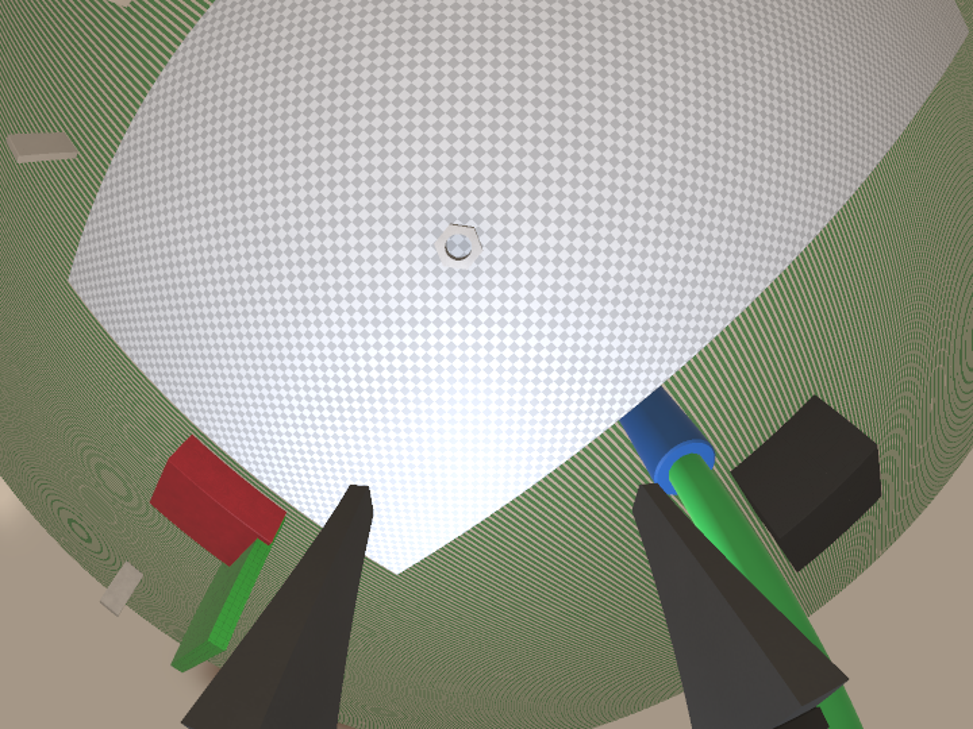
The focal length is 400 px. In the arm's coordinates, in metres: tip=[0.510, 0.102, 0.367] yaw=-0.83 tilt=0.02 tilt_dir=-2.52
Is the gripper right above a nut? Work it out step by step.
Nut: pixel (453, 259)
Where the gripper would land: (485, 282)
Offset right in the picture ≈ -0.030 m
Offset up in the picture ≈ 0.025 m
Picture right, in the arm's axes = (cos(yaw), sin(yaw)) = (cos(-0.83), sin(-0.83)) = (0.675, -0.738)
Picture up, in the arm's axes = (-sin(yaw), cos(yaw)) = (0.738, 0.675)
Move = offset right · picture right + offset up · picture up = -0.030 · (0.675, -0.738) + 0.025 · (0.738, 0.675) = (-0.002, 0.039) m
Target = tip + move = (0.510, 0.102) + (-0.002, 0.039) = (0.508, 0.141) m
Distance to move = √((-0.002)² + 0.039²) = 0.039 m
Lined up (within 0.02 m)? 0.039 ≥ 0.02, so no
